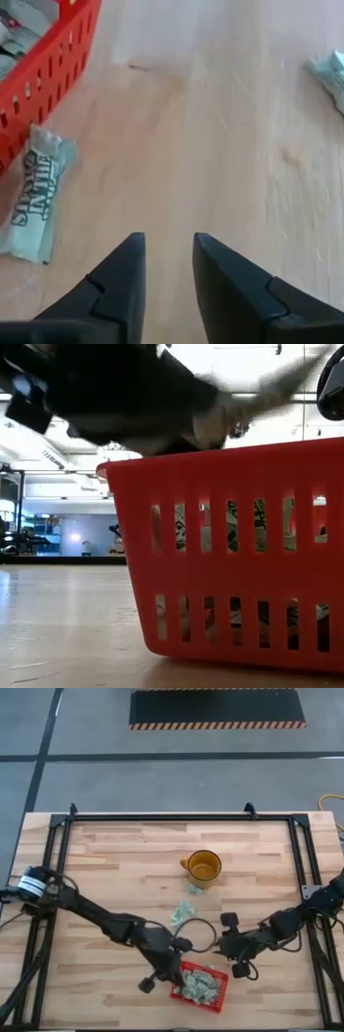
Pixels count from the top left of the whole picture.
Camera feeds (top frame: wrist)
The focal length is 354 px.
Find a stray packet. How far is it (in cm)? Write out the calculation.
Pixel: (34, 194)
Edges: (18, 257), (60, 137)
Apparent size = √((60 − 18)² + (257 − 137)²) = 127 px
True size ≈ 5.0 cm
Depth = focal length × true size ÷ apparent size = 354 × 5.0 ÷ 127 = 13.9 cm
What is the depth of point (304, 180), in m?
0.168
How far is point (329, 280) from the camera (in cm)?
15.0
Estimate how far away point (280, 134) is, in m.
0.178
